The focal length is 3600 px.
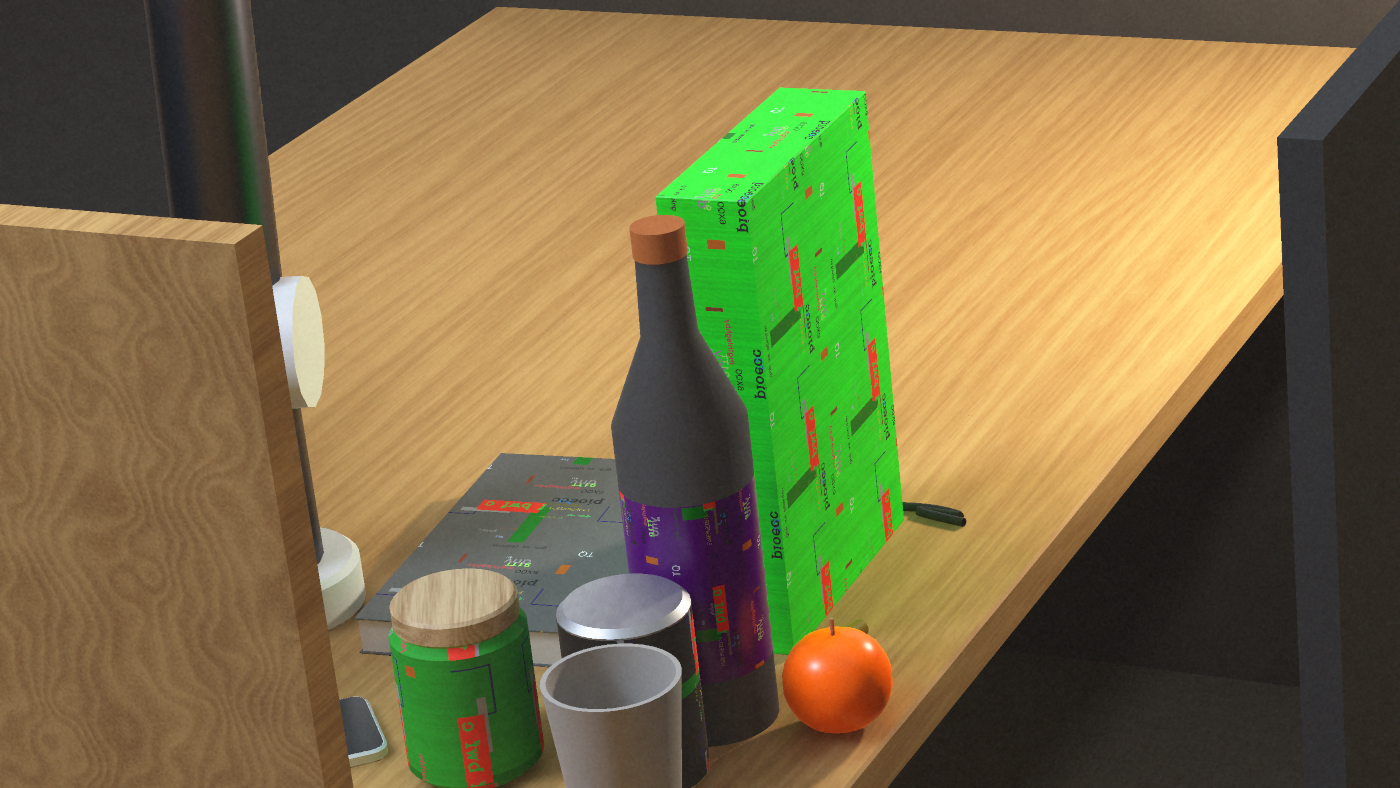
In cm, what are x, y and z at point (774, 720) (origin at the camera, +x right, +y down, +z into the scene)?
(4.2, 18.6, 204.9)

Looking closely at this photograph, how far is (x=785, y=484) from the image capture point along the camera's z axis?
6.846ft

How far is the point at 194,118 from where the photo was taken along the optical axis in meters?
2.11

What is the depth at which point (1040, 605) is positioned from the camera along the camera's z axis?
11.078 ft

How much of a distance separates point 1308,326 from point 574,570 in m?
0.74

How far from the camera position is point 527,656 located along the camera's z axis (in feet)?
6.57

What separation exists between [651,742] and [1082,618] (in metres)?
1.54

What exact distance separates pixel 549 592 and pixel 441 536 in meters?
0.12

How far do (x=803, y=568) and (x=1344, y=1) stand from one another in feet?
3.57

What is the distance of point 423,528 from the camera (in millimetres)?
2335

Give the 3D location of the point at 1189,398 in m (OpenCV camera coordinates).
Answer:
(0.332, 0.003, 2.443)

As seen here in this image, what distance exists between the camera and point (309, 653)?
1441 mm

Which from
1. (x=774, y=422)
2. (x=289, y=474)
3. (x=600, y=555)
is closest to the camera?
(x=289, y=474)

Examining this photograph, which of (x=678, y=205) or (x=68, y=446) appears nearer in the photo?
(x=68, y=446)

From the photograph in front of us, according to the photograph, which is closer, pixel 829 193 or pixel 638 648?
pixel 638 648

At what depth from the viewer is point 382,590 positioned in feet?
7.22

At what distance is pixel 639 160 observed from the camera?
2940 mm

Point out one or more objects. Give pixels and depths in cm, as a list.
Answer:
- jar (465, 679): 197.7 cm
- box (800, 337): 209.1 cm
